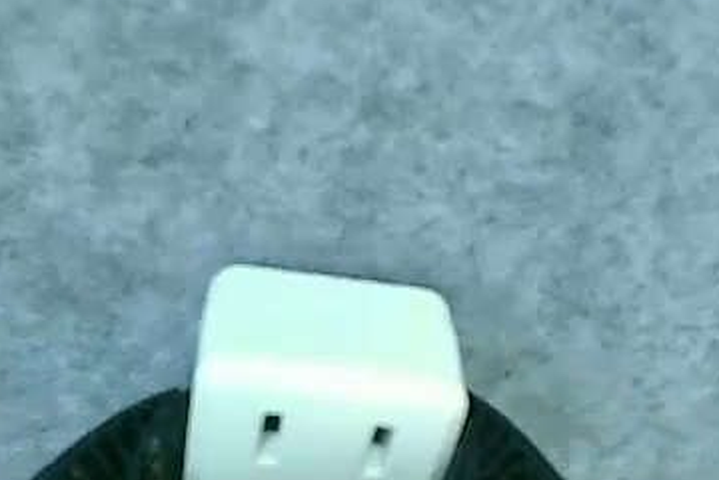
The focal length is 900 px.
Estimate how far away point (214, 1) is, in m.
0.115
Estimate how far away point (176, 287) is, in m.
0.136
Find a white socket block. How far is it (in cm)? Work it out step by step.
Pixel: (328, 411)
Edges: (187, 446), (442, 474)
Apparent span = sqrt((442 - 187)^2 + (474 - 446)^2) = 257 px
True span ≈ 3.3 cm
Distance = focal length * true span / apparent span = 900 * 3.3 / 257 = 11.6 cm
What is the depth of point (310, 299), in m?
0.126
